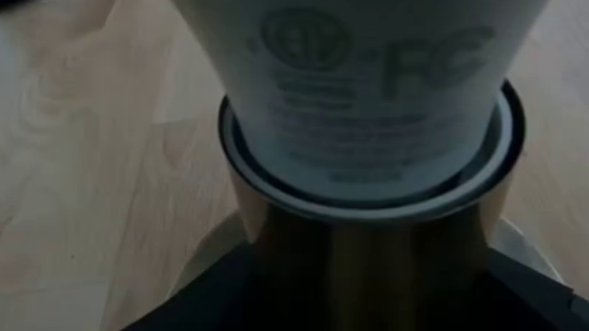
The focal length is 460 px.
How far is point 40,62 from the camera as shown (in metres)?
0.243

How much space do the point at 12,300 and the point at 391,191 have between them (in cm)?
13.1

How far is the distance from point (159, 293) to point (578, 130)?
5.94 inches

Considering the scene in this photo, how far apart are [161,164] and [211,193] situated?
0.090 feet

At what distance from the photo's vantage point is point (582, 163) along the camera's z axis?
0.490 ft

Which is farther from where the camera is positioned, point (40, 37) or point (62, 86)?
point (40, 37)

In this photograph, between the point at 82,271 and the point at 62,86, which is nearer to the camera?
the point at 82,271

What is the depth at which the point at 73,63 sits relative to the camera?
23.8 cm

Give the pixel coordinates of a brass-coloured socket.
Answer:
(367, 288)

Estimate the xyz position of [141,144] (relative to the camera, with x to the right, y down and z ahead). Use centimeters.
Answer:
(-6.0, -0.8, 18.6)

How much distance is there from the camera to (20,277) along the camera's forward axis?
14.6cm

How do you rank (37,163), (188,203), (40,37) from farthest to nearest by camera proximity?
(40,37) > (37,163) > (188,203)

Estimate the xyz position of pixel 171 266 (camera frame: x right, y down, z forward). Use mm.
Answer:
(-37, 31, 142)

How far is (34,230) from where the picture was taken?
6.30 inches

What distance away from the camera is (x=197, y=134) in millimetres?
186

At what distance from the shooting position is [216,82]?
21.1 centimetres

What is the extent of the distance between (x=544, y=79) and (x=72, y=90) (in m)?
0.208

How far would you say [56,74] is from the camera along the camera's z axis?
0.760 feet
